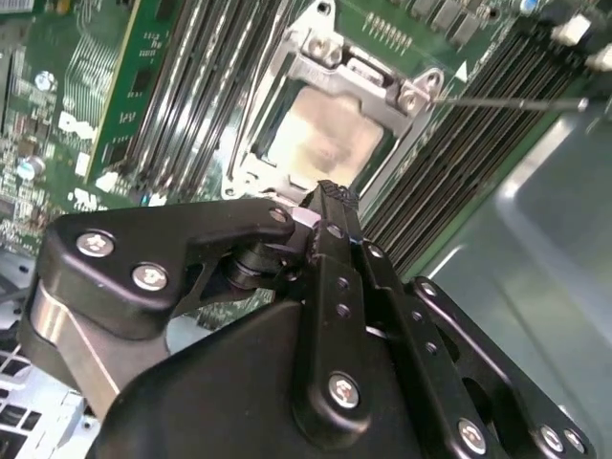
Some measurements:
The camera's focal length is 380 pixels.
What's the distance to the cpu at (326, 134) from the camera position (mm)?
172mm
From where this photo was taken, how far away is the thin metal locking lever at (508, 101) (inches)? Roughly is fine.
7in
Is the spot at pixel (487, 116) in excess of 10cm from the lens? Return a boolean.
true
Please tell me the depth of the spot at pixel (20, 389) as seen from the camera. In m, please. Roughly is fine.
0.22m
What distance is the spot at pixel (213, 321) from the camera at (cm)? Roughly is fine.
24cm
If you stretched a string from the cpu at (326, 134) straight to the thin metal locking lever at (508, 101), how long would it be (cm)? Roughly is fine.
8cm
